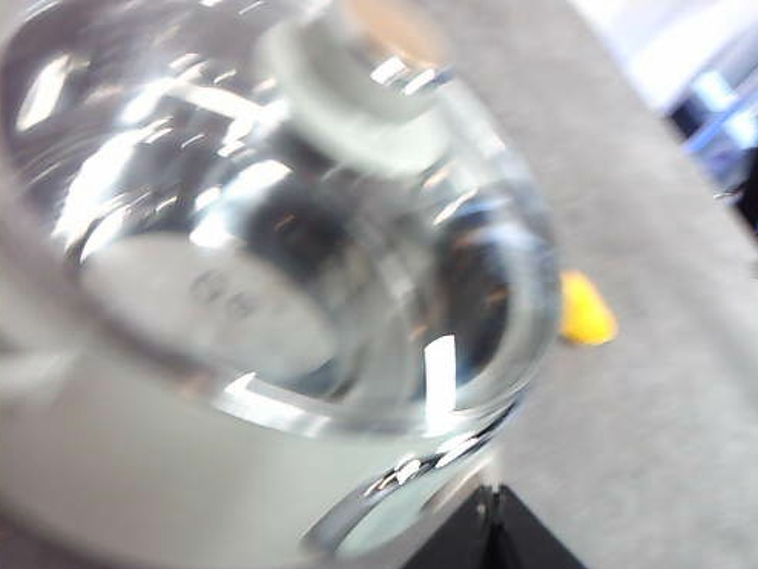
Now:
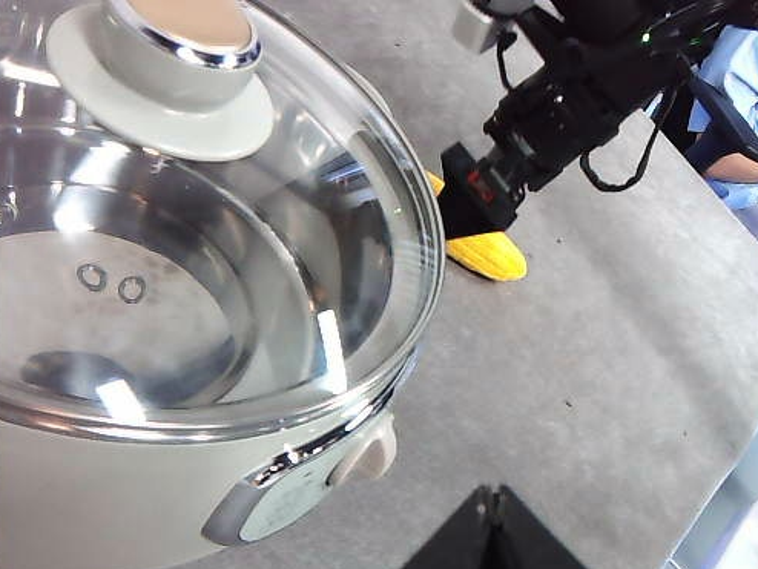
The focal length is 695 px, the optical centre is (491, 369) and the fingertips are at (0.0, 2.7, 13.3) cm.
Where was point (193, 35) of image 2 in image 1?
[406, 47]
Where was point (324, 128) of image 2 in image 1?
[473, 168]
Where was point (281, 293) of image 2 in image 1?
[386, 323]
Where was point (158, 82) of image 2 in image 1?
[358, 90]
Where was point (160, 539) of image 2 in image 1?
[255, 537]
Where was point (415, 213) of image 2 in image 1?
[539, 257]
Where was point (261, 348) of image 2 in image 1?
[363, 372]
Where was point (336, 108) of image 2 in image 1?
[488, 152]
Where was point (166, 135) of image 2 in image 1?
[351, 140]
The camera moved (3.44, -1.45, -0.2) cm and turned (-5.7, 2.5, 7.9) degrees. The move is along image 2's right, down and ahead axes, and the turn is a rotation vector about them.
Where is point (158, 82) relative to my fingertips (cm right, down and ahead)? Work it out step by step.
Same point in image 1: (358, 90)
Lens distortion: small
With the camera's turn undone = (358, 90) rotated by (5.7, -2.5, -7.9) degrees = (275, 27)
Shift in x = 275 - 158 = 117 px
Pixels from centre = 275 - 491 = -216 px
Depth = (focal length * move right - pixels from centre * move ahead) / shift = (695 * 3.44 - (-216) * (-0.2)) / 117 = (2390.8 - 43.2) / 117 = 2347.6 / 117 = 20.1 cm
Right of the camera = (x - centre x) * depth / focal length = (158 - 491) * 20.1 / 695 = -9.6 cm
Down from the camera = (y - centre y) * depth / focal length = (82 - 369) * 20.1 / 695 = -8.3 cm
Offset = (right, down, depth) - fingertips = (-9.6, -8.3, 20.1) - (0.0, 2.7, 13.3) = (-9.6, -11.0, 6.8) cm
Would the fingertips close on that exact spot? no
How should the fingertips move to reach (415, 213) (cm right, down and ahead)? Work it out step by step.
Same point in image 1: (539, 257)
Lens distortion: small
With the camera's turn undone = (539, 257) rotated by (5.7, -2.5, -7.9) degrees = (488, 182)
Shift in x = 488 - 415 = 73 px
Pixels from centre = 488 - 491 = -3 px
Depth = (focal length * move right - pixels from centre * move ahead) / shift = (695 * 3.44 - (-3) * (-0.2)) / 73 = (2390.8 - 0.6) / 73 = 2390.2 / 73 = 32.7 cm
Right of the camera = (x - centre x) * depth / focal length = (415 - 491) * 32.7 / 695 = -3.6 cm
Down from the camera = (y - centre y) * depth / focal length = (213 - 369) * 32.7 / 695 = -7.3 cm
Offset = (right, down, depth) - fingertips = (-3.6, -7.3, 32.7) - (0.0, 2.7, 13.3) = (-3.6, -10.0, 19.4) cm
Would the fingertips close on that exact spot? no
